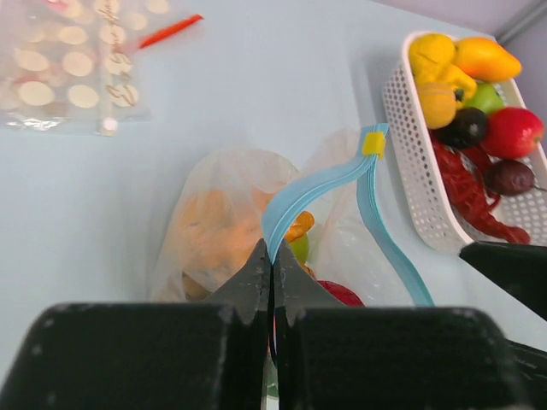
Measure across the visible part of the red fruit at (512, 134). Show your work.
Physical size ≈ 7.4 cm
Edge pixels: (505, 158), (521, 109)
Size in pixels = √((521 − 505)² + (158 − 109)²) = 52 px
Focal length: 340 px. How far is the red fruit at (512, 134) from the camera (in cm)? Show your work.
Distance from the camera = focal length × physical size ÷ size in pixels = 340 × 7.4 ÷ 52 = 48.4 cm
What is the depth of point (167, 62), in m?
0.422
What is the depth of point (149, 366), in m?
0.031
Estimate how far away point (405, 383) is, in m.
0.030
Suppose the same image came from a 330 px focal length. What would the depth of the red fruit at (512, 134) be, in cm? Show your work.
Distance from the camera = focal length × physical size ÷ size in pixels = 330 × 7.4 ÷ 52 = 47.0 cm
